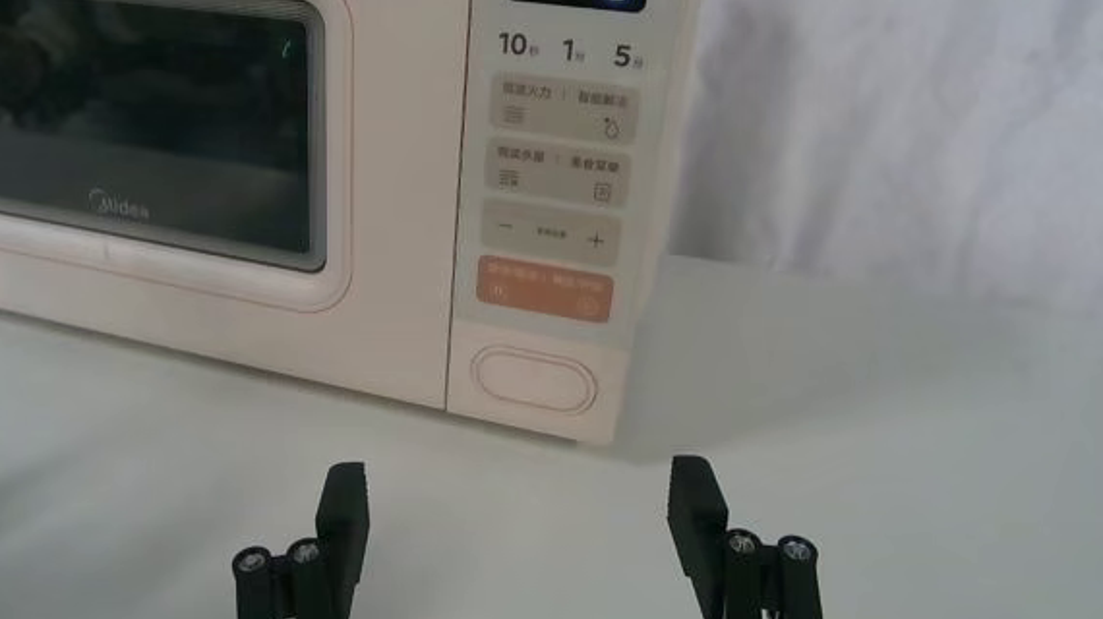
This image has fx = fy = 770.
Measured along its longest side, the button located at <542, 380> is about 0.06 m.
